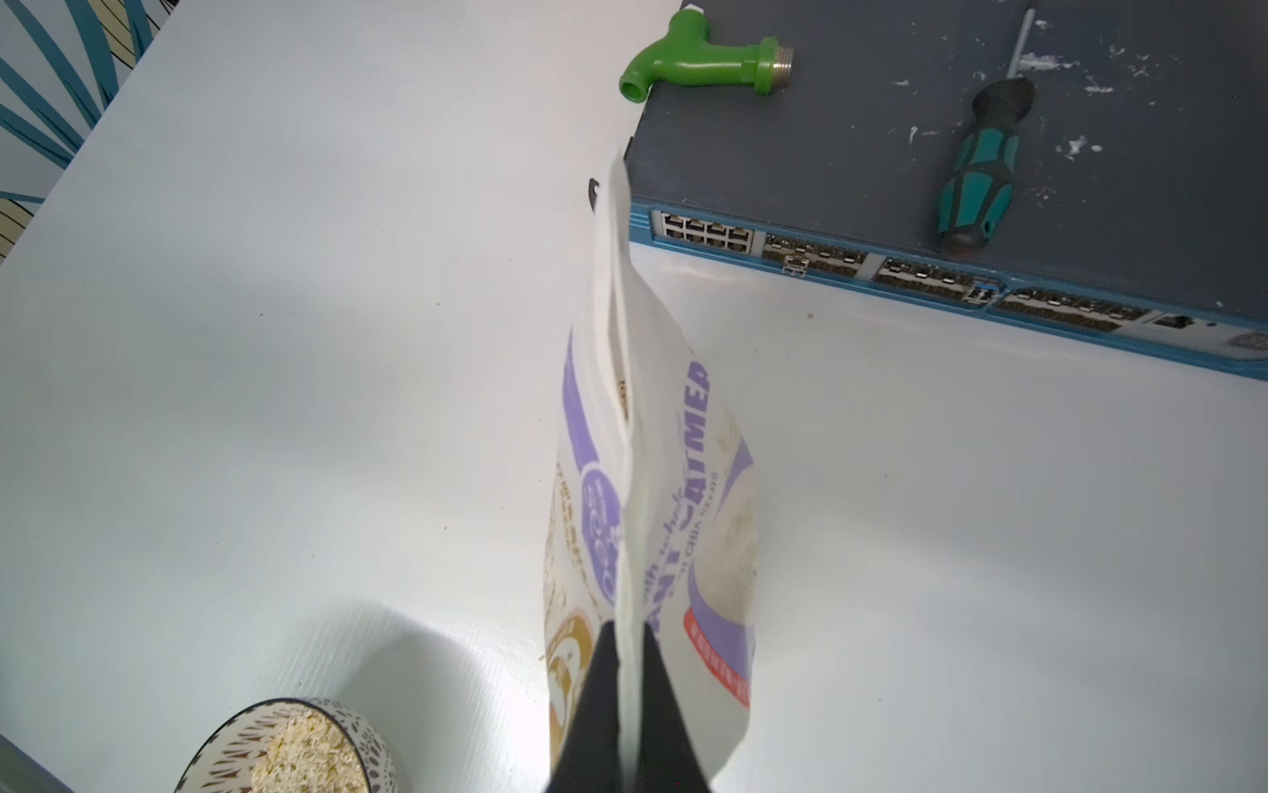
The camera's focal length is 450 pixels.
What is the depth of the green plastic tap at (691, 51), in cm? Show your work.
Actual size ~ 8.9 cm
Edges: (637, 55), (783, 46)
Apparent size = sqrt((783 - 637)**2 + (55 - 46)**2) = 146 px
Distance from the camera = focal length * actual size / apparent size = 450 * 8.9 / 146 = 27.4 cm
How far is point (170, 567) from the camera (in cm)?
31.3
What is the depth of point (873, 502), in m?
0.254
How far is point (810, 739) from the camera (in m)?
0.229
